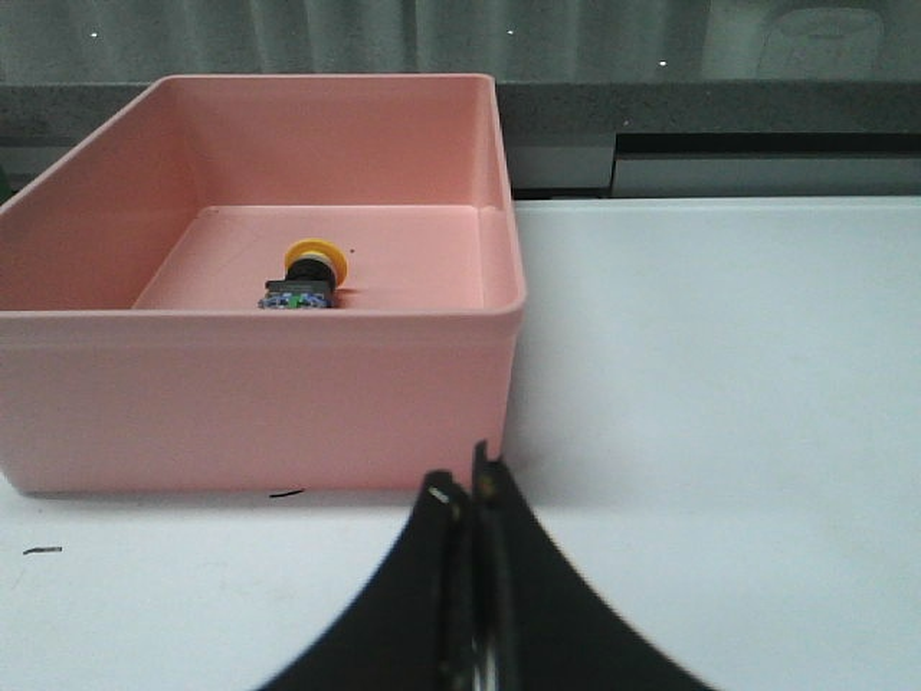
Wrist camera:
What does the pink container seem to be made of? It seems to be made of smooth, rigid plastic.
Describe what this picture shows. A dark gripper points toward an open pink bin on a white surface, with a small black object with a round yellow top lying inside the bin.
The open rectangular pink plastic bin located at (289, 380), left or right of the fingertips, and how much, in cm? left 6.9
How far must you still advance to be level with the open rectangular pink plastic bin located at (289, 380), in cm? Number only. 15.3
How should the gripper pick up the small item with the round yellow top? Reach down through the open top and grip it gently around its dark body, keeping clear of the container's walls.
